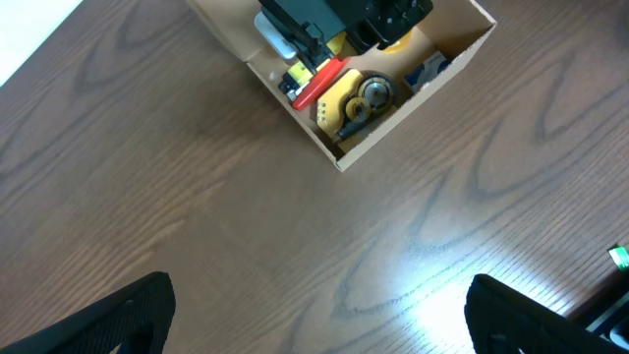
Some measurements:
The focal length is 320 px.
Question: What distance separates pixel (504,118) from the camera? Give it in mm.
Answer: about 367 mm

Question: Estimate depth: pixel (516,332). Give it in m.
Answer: about 0.072 m

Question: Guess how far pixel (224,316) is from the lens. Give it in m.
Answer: about 0.398 m

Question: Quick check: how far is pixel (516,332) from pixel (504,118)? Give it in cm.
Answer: about 35.7 cm

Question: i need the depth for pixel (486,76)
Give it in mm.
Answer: about 373 mm

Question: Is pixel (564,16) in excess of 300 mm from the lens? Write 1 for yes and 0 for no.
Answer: 1

